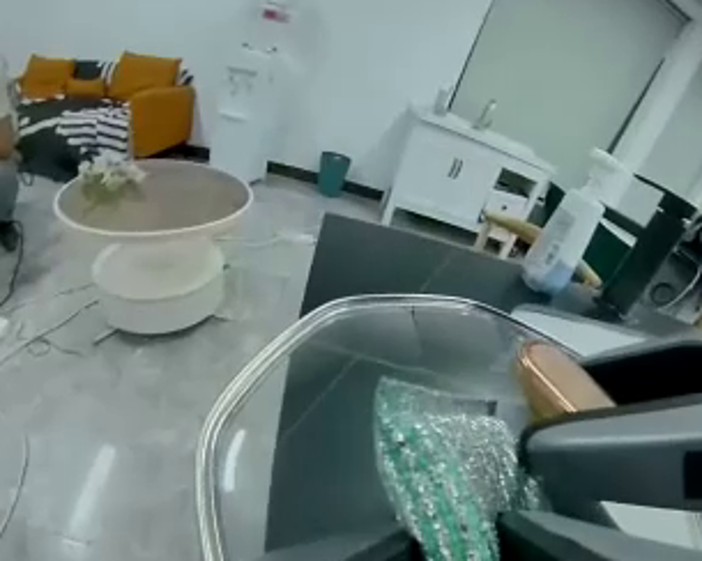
For the lid at [286, 389] versus point [516, 74], the deeper object is point [516, 74].
The difference in camera distance, point [578, 139] minus point [542, 352], is 2.35 m.
From the viewpoint of this photo, point [544, 47] is 2.19 m away.
Of point [348, 511] and point [558, 44], the camera is closer to point [348, 511].
Point [348, 155] appears at a camera distance of 2.70 m.
The segment joining point [578, 139] and point [348, 155] has a length of 1.91 m.
